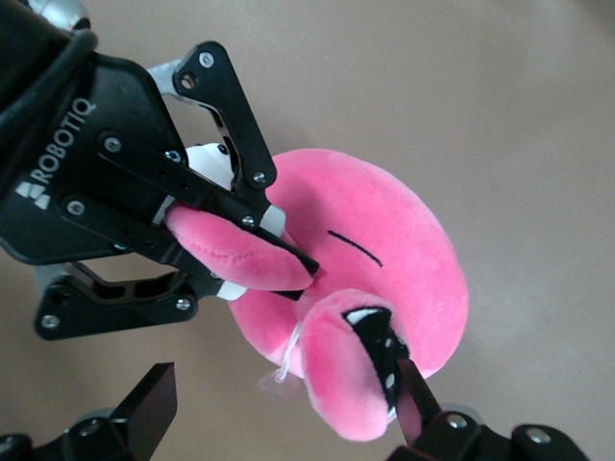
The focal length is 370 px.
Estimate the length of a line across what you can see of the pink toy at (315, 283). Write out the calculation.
Real span ~ 12.1 cm
Edges: (253, 344), (411, 191)
Span in the image = sqrt((411 - 253)**2 + (344 - 191)**2) = 220 px
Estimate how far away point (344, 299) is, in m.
0.158
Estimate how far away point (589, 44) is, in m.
0.482
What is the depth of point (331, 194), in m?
0.183
